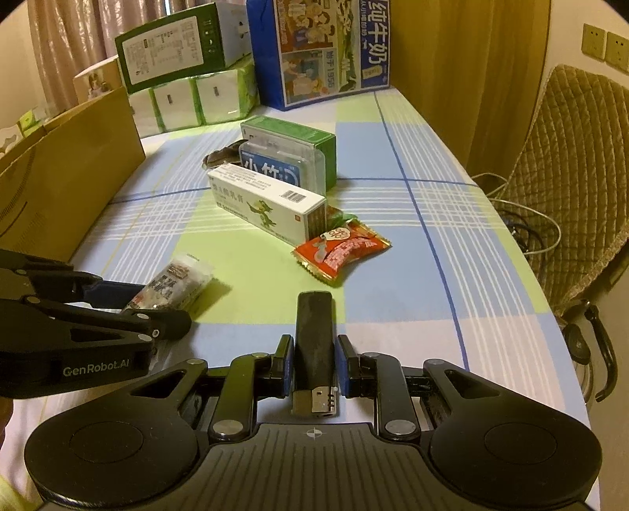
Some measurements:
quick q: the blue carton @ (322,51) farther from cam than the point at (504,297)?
yep
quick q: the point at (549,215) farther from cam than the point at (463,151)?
nope
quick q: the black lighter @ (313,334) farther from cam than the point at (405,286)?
nope
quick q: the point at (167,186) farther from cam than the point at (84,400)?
yep
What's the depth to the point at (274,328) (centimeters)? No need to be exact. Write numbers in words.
nineteen centimetres
